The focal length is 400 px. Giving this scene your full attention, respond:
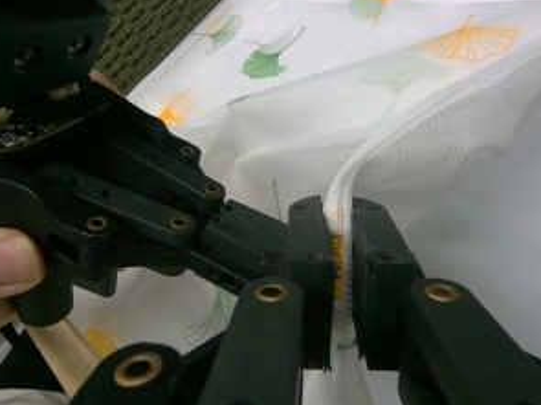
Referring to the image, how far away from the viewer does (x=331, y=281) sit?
0.255 feet

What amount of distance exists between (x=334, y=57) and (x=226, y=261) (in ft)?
0.677

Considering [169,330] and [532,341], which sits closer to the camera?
[532,341]

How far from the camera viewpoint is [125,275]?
10.08 inches

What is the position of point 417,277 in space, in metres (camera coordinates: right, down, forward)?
(0.028, 0.014, 0.075)

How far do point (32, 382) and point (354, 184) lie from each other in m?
0.368

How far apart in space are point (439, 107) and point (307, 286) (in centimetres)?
7.6

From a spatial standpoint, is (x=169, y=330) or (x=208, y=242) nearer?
(x=208, y=242)

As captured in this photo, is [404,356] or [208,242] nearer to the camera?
[404,356]

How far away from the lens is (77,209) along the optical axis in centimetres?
11.9

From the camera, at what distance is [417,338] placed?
0.064 meters

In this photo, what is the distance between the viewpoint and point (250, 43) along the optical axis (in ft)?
1.177

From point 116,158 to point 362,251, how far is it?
10.2cm

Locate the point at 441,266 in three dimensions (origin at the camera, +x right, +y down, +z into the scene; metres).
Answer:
(0.071, 0.027, 0.160)

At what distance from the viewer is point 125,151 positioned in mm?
146

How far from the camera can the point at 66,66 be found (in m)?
0.134

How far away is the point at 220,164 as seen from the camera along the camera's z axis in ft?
0.889

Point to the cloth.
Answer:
[389, 160]
